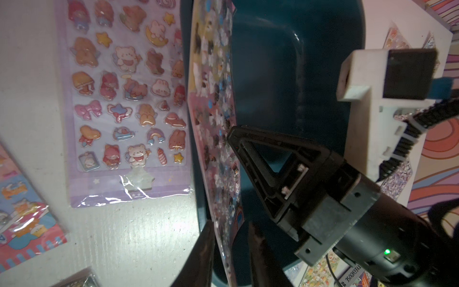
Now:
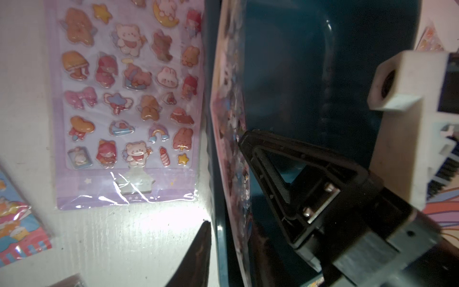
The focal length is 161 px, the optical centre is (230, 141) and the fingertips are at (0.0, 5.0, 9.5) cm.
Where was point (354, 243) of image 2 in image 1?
[316, 208]
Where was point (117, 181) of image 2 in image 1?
[121, 180]
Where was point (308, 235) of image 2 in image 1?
[286, 209]
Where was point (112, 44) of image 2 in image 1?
[113, 64]
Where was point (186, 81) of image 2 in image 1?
[177, 90]
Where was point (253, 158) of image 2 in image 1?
[239, 149]
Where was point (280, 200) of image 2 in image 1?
[263, 183]
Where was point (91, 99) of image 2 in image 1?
[97, 110]
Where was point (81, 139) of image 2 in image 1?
[89, 144]
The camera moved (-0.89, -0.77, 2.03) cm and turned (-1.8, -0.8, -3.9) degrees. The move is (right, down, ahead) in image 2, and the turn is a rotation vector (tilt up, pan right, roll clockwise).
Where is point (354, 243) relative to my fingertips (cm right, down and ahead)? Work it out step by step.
Same point in image 1: (316, 208)
Lens distortion: small
Corrected for the turn = (316, 208) rotated by (1.8, 0.8, 3.9) degrees = (313, 208)
Shift in x = 313 − 354 = -41 px
Pixels from centre = 313 − 230 = 83 px
Depth = (focal length × move right − pixels from centre × move ahead) ÷ shift = (161 × (-0.89) − 83 × 2.03) ÷ (-41) = (-143.29 − 168.49) ÷ (-41) = -311.78 ÷ (-41) = 7.6 cm
Right of the camera ≈ 5.9 cm
Down from the camera ≈ 4.6 cm
Offset = (right, down, depth) − fingertips = (5.9, 4.6, 7.6) − (0.0, 5.0, 9.5) = (5.9, -0.4, -1.9) cm
Between the fingers? no
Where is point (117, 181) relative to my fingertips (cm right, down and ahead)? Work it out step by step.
Same point in image 1: (121, 180)
Lens distortion: small
Corrected for the turn = (121, 180) rotated by (1.8, 0.8, 3.9) degrees = (123, 167)
Shift in y = 167 − 181 = -14 px
Pixels from centre = 167 − 141 = 26 px
Depth = (focal length × move down − pixels from centre × move ahead) ÷ shift = (161 × (-0.77) − 26 × 2.03) ÷ (-14) = (-123.97 − 52.78) ÷ (-14) = -176.75 ÷ (-14) = 12.6 cm
Right of the camera = (x − centre x) × depth ÷ focal length = (117 − 230) × 12.6 ÷ 161 = -8.8 cm
Down from the camera = (y − centre y) × depth ÷ focal length = (181 − 141) × 12.6 ÷ 161 = 3.1 cm
Offset = (right, down, depth) − fingertips = (-8.8, 3.1, 12.6) − (0.0, 5.0, 9.5) = (-8.8, -1.9, 3.1) cm
Between the fingers? no
